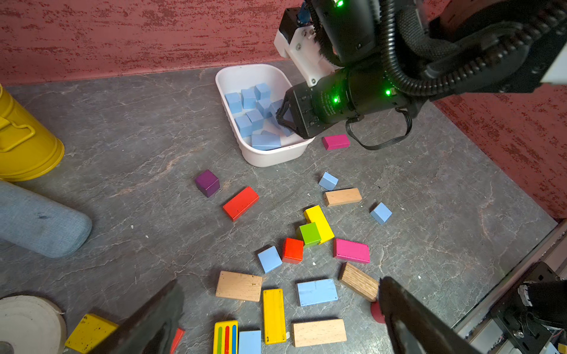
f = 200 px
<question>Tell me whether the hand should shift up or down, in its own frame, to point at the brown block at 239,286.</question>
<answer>Down.</answer>
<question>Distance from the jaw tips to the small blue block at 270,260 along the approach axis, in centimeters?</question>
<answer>16.0 cm.</answer>
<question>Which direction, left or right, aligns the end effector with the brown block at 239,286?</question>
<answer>Left.</answer>
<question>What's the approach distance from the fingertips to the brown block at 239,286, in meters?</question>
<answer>0.117 m.</answer>
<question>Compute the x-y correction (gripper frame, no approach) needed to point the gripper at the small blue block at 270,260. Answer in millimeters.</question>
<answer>Left: 17 mm; down: 163 mm.</answer>
